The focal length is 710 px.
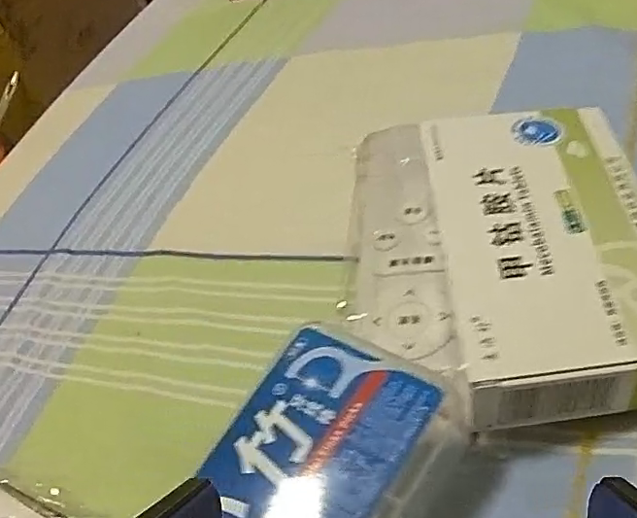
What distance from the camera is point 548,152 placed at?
24.1 centimetres

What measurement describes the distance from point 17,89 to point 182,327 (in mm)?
970

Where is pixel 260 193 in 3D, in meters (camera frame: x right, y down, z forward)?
(-0.027, -0.031, 0.343)

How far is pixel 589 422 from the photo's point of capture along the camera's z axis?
0.197m

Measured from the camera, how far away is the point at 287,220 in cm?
32.0

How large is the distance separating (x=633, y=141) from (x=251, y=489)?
0.688 ft

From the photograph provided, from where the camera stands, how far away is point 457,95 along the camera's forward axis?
34.7cm

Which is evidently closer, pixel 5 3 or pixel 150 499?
pixel 150 499

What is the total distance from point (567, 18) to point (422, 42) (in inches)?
3.25

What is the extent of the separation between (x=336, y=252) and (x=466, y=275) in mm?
95

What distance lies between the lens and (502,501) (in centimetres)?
19.0

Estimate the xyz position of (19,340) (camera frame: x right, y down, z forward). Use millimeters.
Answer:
(-144, 37, 328)

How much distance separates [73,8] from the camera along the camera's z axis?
120.6cm

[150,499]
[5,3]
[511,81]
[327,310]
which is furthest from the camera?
[5,3]

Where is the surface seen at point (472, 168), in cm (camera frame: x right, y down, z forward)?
(5.1, -3.1, 23.9)

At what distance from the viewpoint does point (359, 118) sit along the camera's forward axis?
0.361 meters

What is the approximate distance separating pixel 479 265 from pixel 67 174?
31.0 centimetres

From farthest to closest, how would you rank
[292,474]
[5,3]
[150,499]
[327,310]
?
[5,3]
[327,310]
[150,499]
[292,474]

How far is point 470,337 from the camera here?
0.188 meters

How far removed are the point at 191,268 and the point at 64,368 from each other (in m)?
0.071

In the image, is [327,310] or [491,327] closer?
[491,327]

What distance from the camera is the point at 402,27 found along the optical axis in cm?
42.0
